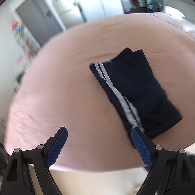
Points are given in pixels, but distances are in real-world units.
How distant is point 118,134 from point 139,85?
0.116 meters

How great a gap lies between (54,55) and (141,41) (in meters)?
0.480

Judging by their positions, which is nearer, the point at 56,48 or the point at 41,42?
the point at 56,48

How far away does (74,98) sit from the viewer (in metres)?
0.252

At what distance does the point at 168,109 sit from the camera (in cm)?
13.9

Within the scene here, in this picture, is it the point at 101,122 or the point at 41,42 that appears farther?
the point at 41,42

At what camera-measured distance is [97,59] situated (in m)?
0.316

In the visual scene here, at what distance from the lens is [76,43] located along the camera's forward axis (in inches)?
18.34

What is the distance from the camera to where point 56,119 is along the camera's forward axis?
24.1 cm

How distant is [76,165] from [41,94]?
0.953ft

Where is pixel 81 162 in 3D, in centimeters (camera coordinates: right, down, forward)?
(-3.8, 14.5, 16.5)

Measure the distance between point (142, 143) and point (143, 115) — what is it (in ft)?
0.295

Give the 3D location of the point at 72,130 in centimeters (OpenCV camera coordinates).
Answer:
(-6.3, 8.2, 21.0)

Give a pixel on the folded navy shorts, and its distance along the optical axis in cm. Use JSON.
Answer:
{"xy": [136, 93], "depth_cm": 18.1}

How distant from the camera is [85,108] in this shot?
225mm

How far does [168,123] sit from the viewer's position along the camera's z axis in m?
0.127

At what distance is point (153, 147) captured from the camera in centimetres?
6.3

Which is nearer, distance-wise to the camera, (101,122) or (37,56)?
(101,122)
